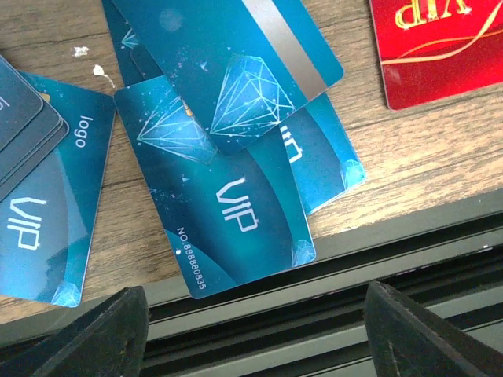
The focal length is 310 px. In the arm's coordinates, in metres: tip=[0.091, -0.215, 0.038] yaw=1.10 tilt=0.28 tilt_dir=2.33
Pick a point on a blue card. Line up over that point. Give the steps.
Blue card: pixel (48, 215)
Where the gripper would land: (249, 264)
Error right in the image ≈ -0.076 m
Error up in the image ≈ 0.022 m
Image right, in the arm's axes = (cos(yaw), sin(yaw)) = (cos(1.10), sin(1.10)) = (0.454, 0.891)
Image up, in the arm's axes = (-sin(yaw), cos(yaw)) = (-0.891, 0.454)
Move = error right · image right + error up · image up = -0.076 · (0.454, 0.891) + 0.022 · (-0.891, 0.454) = (-0.054, -0.058) m
New position = tip + move = (0.091, -0.215) + (-0.054, -0.058) = (0.037, -0.273) m
Length of the move = √((-0.054)² + (-0.058)²) = 0.079 m
Lined up to begin with (within 0.02 m)? 0.079 ≥ 0.02, so no
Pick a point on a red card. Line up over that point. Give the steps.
Red card: pixel (441, 46)
Where the gripper would land: (249, 264)
Error right in the image ≈ 0.074 m
Error up in the image ≈ 0.084 m
Image right, in the arm's axes = (cos(yaw), sin(yaw)) = (cos(1.10), sin(1.10)) = (0.454, 0.891)
Image up, in the arm's axes = (-sin(yaw), cos(yaw)) = (-0.891, 0.454)
Move = error right · image right + error up · image up = 0.074 · (0.454, 0.891) + 0.084 · (-0.891, 0.454) = (-0.041, 0.104) m
New position = tip + move = (0.091, -0.215) + (-0.041, 0.104) = (0.050, -0.111) m
Length of the move = √((-0.041)² + 0.104²) = 0.112 m
Lined up to begin with (within 0.02 m)? 0.112 ≥ 0.02, so no
